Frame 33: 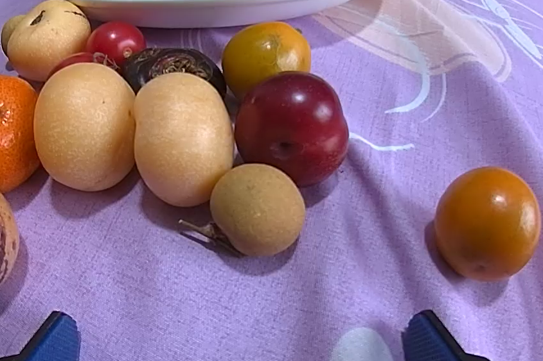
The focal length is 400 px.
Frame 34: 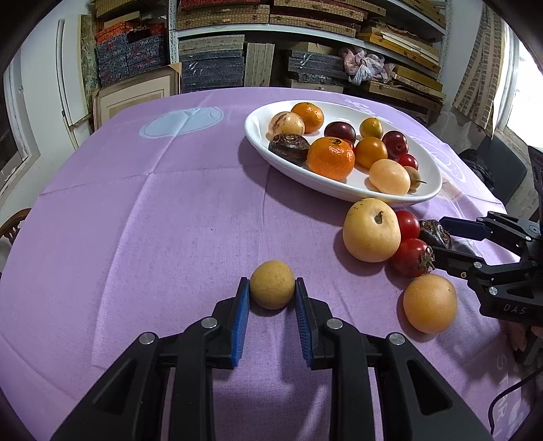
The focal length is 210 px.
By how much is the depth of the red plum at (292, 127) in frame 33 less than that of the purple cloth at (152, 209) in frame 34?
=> 48 millimeters.
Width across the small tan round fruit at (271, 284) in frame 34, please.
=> Around 25 millimeters.
